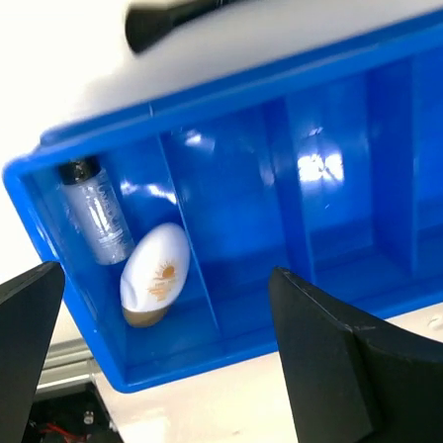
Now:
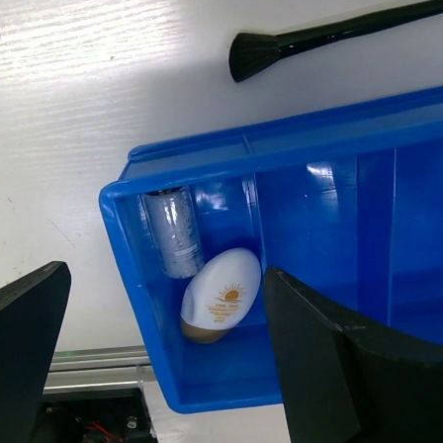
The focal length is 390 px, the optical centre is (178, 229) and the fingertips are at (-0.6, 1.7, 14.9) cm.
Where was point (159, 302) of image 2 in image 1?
[91, 292]
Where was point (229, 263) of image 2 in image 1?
[159, 240]
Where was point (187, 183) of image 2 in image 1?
[96, 155]
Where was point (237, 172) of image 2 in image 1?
[142, 135]
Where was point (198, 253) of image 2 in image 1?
[126, 237]
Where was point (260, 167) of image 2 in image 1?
[164, 127]
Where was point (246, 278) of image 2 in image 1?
[178, 251]
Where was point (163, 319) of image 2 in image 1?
[98, 309]
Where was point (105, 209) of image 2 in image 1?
[13, 191]
